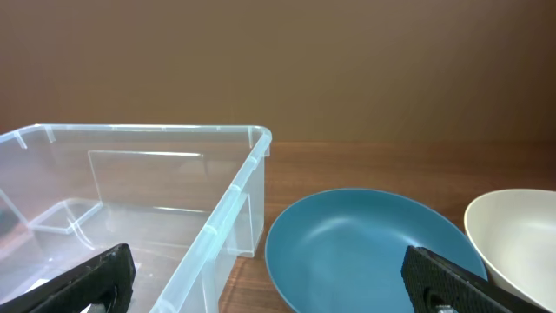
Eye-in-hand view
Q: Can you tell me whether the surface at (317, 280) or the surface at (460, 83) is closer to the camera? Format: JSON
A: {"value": "surface at (317, 280)"}
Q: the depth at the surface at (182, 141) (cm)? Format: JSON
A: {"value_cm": 37}
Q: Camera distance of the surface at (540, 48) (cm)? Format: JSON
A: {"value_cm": 49}
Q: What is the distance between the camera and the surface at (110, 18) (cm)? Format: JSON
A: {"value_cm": 57}
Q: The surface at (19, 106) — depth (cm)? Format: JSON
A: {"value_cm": 71}
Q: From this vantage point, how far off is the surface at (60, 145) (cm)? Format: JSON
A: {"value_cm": 42}
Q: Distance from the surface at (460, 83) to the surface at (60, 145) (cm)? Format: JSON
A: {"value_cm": 70}
